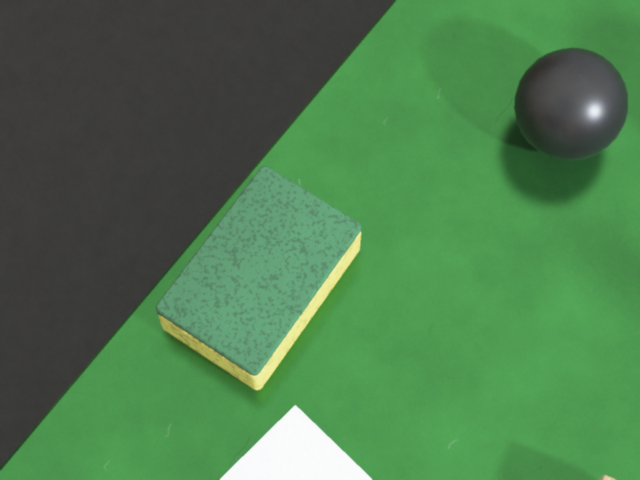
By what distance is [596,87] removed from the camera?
0.728m

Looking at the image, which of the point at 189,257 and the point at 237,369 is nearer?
the point at 237,369

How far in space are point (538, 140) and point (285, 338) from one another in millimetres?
189

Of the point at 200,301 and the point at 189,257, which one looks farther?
the point at 189,257

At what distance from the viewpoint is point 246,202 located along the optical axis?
28.87 inches

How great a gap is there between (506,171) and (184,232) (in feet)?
2.627

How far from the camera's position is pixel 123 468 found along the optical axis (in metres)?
0.712

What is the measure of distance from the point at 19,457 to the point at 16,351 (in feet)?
2.569

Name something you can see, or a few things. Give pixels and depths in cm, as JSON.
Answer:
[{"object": "ball", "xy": [571, 104], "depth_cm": 72.7}]

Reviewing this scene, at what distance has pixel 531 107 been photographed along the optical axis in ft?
2.429

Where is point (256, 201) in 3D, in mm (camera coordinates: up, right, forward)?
(22, -36, 734)

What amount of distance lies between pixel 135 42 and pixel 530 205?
95.9cm

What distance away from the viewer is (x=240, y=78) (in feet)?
5.279

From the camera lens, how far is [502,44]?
813mm

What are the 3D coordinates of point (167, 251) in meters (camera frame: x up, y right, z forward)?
(-0.014, -0.182, 1.522)

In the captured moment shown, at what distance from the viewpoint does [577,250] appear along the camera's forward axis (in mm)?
761

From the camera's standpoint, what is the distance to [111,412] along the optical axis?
28.49 inches
